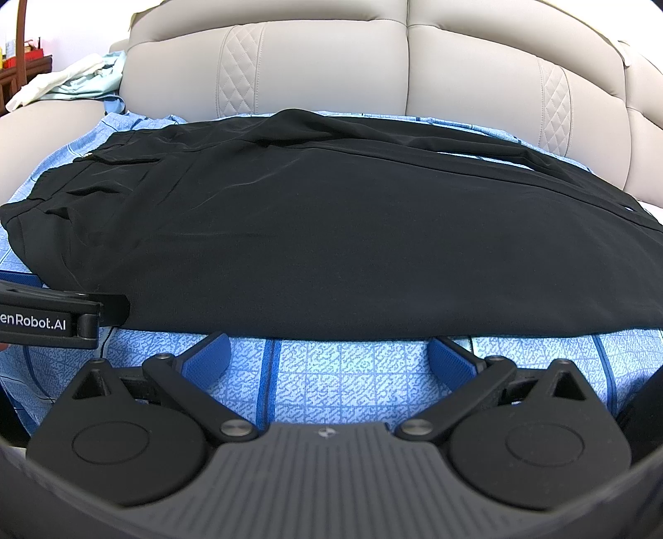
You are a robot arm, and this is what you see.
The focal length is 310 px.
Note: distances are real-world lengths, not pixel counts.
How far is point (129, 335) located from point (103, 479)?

0.108 metres

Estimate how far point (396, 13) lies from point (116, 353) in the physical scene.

0.687 metres

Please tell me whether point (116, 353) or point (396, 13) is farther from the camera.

point (396, 13)

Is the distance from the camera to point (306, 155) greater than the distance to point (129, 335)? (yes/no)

yes

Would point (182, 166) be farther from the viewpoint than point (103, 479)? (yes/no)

yes

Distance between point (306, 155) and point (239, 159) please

0.052 metres

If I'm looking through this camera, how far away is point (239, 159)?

0.220 metres

